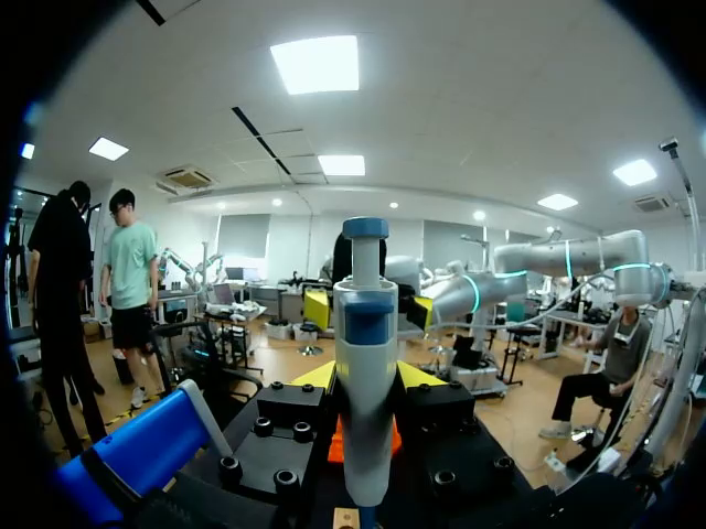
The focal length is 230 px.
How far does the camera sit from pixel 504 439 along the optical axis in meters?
1.22

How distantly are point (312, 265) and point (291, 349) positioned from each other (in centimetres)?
243.7

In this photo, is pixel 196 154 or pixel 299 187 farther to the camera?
pixel 299 187

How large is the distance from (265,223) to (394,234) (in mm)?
3106

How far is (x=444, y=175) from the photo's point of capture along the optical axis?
10.098ft

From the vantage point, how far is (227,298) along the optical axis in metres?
2.00

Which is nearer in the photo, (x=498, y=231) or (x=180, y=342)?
(x=180, y=342)

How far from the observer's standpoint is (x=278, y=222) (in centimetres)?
522.7

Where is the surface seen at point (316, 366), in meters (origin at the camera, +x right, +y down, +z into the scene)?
(-0.587, 1.109, 2.675)

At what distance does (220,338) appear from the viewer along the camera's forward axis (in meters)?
2.27

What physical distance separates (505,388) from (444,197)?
3.11m

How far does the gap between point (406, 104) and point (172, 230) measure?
5.08m

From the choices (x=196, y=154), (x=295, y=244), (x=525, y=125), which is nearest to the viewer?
(x=525, y=125)

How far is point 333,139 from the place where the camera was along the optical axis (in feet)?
7.55

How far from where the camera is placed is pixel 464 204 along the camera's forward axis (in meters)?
3.89

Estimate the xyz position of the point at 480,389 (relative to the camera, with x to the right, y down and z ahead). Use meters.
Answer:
(1.132, 1.110, 1.887)

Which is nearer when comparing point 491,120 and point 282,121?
point 491,120

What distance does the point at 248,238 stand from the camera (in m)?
5.22

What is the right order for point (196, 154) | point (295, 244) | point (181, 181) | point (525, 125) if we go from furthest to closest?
point (295, 244)
point (181, 181)
point (196, 154)
point (525, 125)

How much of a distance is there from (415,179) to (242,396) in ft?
11.70

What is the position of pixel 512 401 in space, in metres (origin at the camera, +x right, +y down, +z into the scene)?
(1.482, 1.261, 1.747)

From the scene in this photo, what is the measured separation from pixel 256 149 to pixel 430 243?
4.26 metres

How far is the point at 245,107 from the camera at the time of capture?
1.52 m
